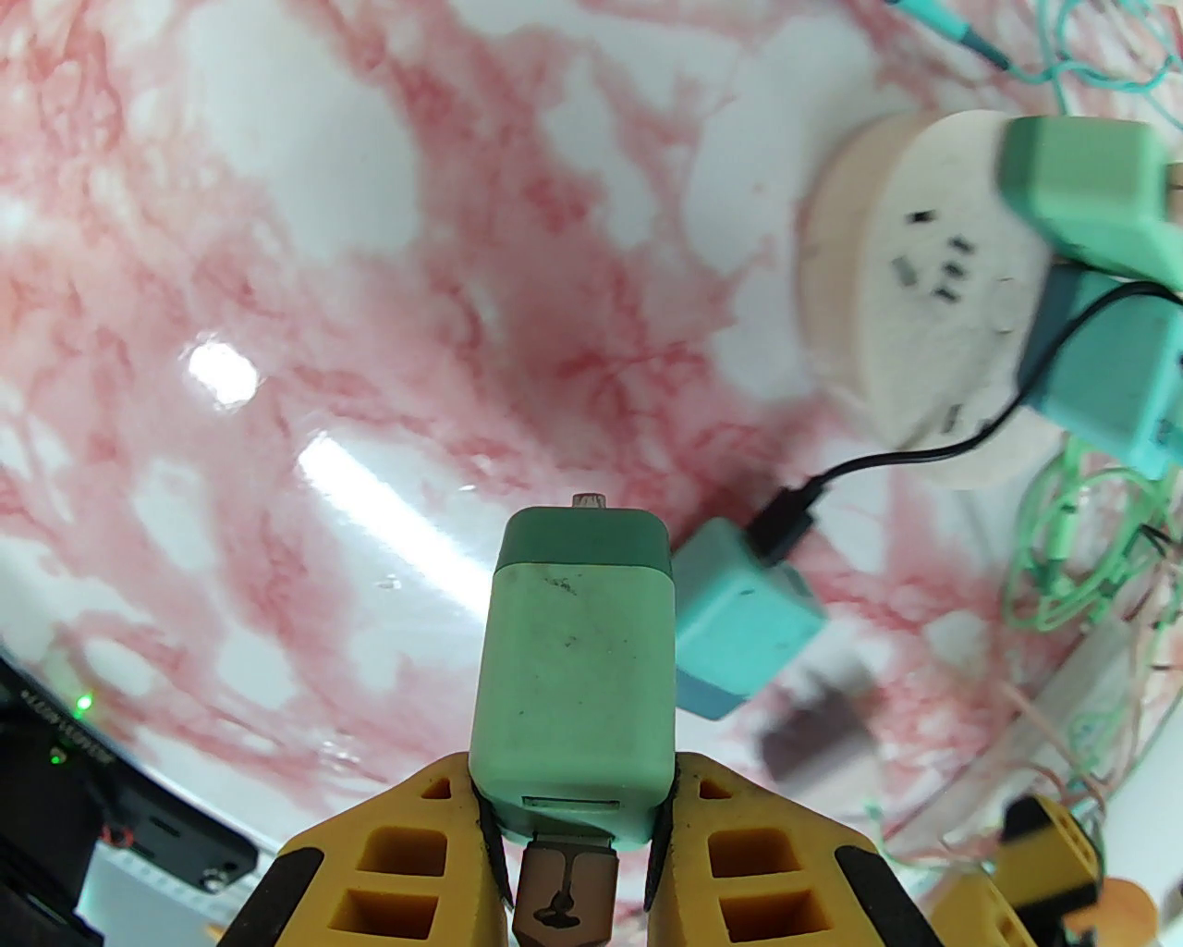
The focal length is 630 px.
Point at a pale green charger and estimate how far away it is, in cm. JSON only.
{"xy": [573, 725], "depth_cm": 7.2}
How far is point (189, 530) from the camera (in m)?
0.14
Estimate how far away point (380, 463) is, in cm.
14.6
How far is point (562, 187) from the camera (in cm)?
12.5
